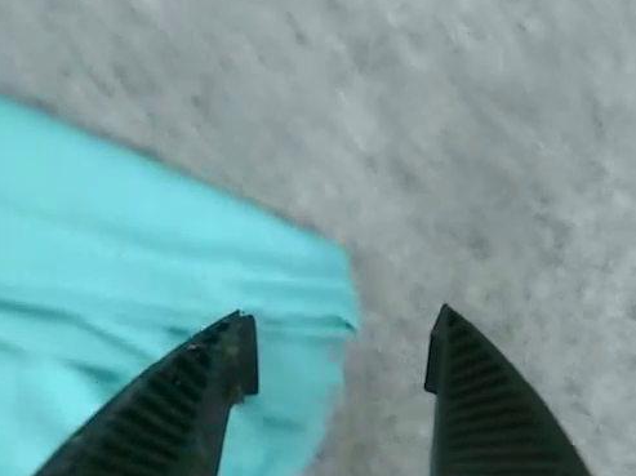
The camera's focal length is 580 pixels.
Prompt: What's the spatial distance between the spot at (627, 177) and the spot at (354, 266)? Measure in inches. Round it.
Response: 4 in.

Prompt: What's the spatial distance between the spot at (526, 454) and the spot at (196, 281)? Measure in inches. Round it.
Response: 3 in.

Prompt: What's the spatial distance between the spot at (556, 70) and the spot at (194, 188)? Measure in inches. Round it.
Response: 5 in.

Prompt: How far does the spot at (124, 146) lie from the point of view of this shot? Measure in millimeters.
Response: 139 mm.

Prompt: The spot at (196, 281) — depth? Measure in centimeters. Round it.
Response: 14 cm.

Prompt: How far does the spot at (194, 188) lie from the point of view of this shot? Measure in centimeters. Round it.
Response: 14 cm.

